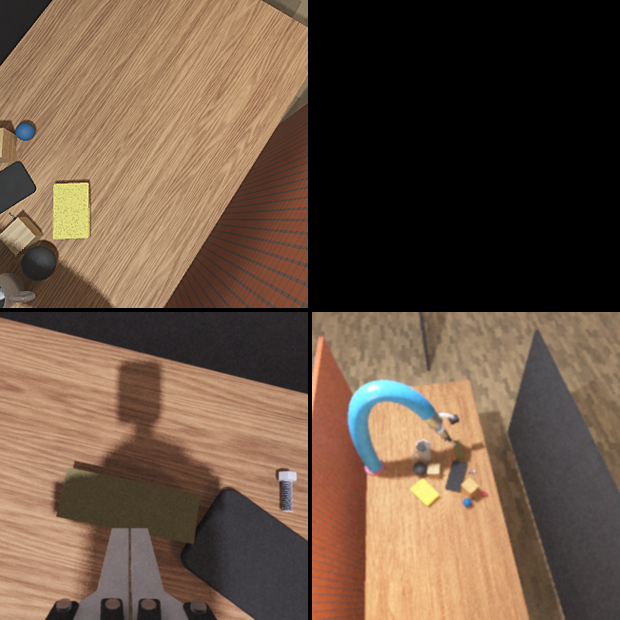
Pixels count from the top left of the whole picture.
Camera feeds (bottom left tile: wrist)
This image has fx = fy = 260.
Please identify which of the phone seen at [256, 562] and the bolt seen at [287, 489] is closest to the gripper fingertips.
The phone.

Estimate the distance between the fingertips and the block seen at [129, 505].
5.3 centimetres.

